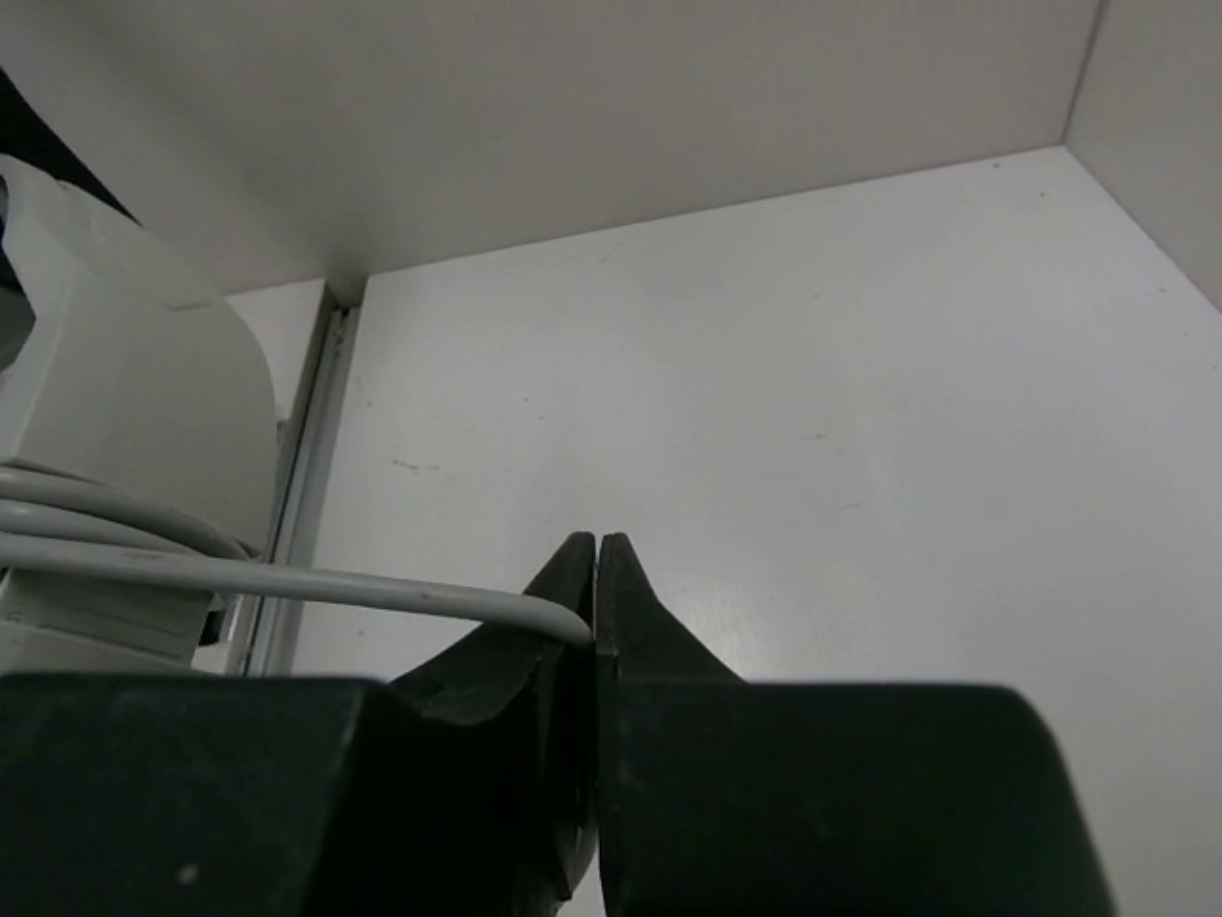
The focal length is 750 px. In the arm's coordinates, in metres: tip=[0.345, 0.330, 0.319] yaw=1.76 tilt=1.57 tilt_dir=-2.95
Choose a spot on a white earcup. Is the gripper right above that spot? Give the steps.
White earcup: pixel (134, 421)
Spot straight below the gripper: (690, 871)
Gap right in the image ≈ -0.064 m
Gap up in the image ≈ -0.005 m (measured parallel to the ground, though from here the point appears above the landing spot)
Image right, in the arm's axes = (cos(yaw), sin(yaw)) = (cos(1.76), sin(1.76)) = (-0.188, 0.982)
Image up, in the arm's axes = (-sin(yaw), cos(yaw)) = (-0.982, -0.188)
Move = gap right × image right + gap up × image up = -0.064 × (-0.188, 0.982) + (-0.005) × (-0.982, -0.188) = (0.017, -0.062) m
New position = tip + move = (0.345, 0.330) + (0.017, -0.062) = (0.362, 0.268) m
Length of the move = √(0.017² + (-0.062)²) = 0.064 m
Lined up (within 0.02 m)? 0.064 ≥ 0.02, so no
